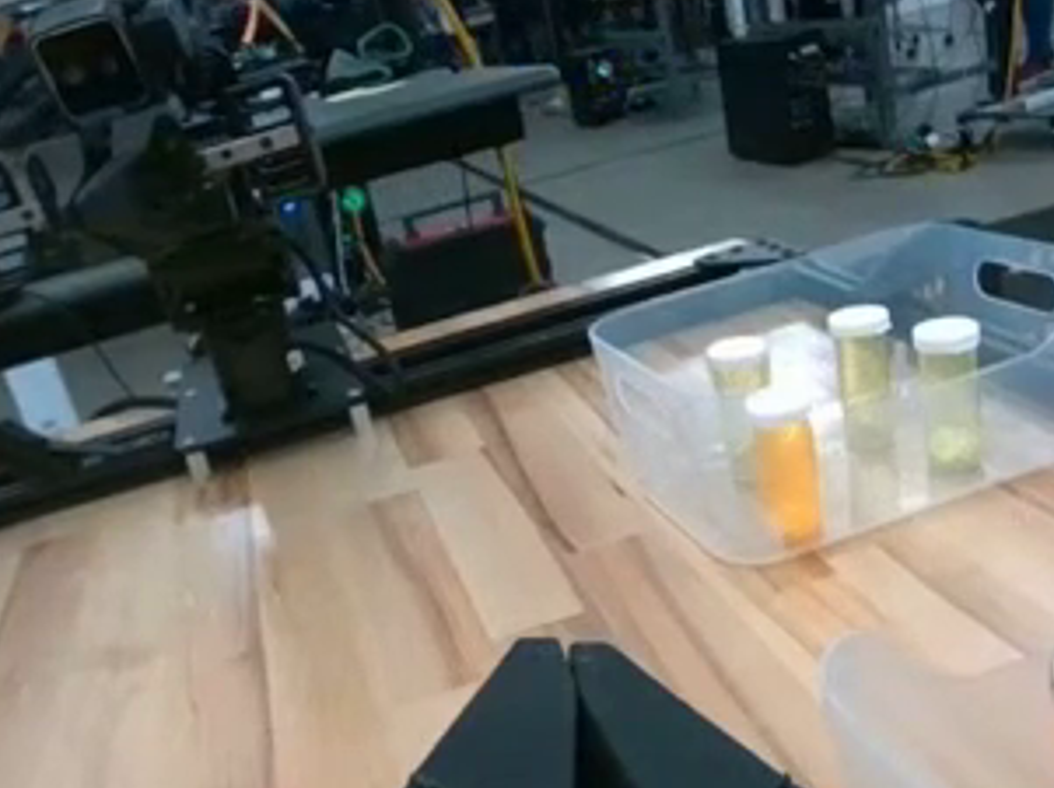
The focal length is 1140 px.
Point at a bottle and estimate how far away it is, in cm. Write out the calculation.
Pixel: (947, 337)
Edges: (946, 316), (951, 474)
Size in pixels = √((951 - 946)² + (474 - 316)²) = 158 px
True size ≈ 6.8 cm
Depth = focal length · true size / size in pixels = 1140 · 6.8 / 158 = 49.1 cm
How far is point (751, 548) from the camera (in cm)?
47.7
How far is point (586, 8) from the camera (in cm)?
507.0
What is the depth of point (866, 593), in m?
0.436
